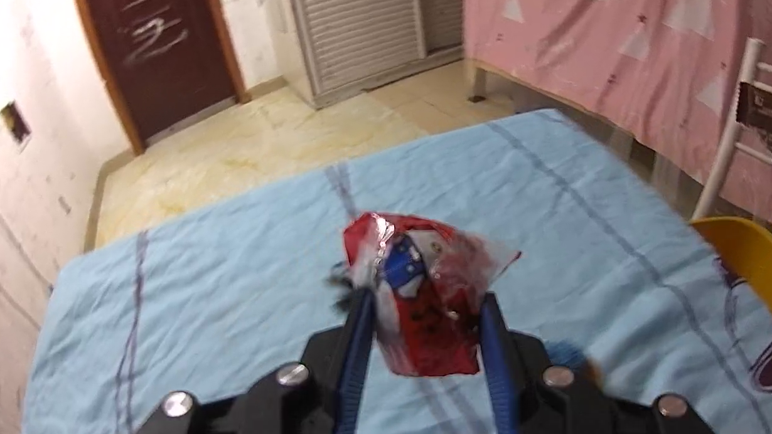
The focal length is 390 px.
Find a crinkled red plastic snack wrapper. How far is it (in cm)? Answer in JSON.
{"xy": [430, 274], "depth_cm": 10.9}
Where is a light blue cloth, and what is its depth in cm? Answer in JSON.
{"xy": [218, 297], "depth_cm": 24.9}
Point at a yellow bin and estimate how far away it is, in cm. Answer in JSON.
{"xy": [751, 251], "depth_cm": 38.9}
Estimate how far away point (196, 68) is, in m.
2.065
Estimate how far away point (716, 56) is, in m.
0.908
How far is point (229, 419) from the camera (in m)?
0.066
